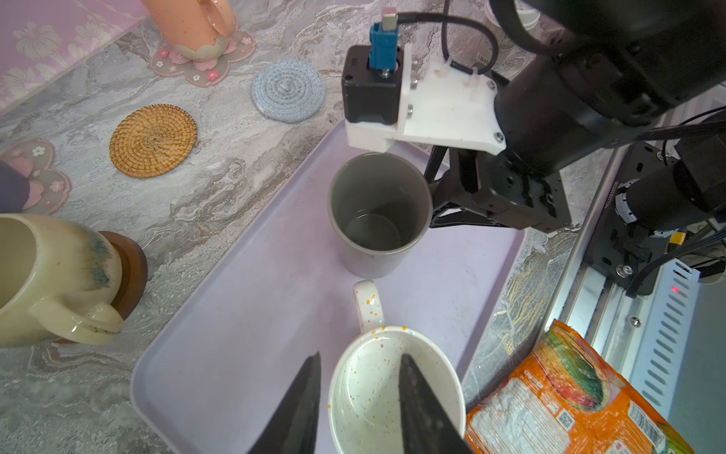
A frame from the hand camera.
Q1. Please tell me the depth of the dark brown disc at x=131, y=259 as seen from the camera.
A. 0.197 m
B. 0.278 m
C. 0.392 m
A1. B. 0.278 m

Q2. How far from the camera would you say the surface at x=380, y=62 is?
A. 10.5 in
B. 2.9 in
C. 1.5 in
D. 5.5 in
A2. D. 5.5 in

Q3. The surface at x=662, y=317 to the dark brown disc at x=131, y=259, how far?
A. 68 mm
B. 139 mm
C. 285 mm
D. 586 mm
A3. D. 586 mm

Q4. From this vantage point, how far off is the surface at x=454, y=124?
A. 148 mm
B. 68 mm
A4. A. 148 mm

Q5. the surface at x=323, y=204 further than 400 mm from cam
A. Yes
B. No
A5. B. No

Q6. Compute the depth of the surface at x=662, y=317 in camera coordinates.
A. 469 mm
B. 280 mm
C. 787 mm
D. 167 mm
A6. B. 280 mm

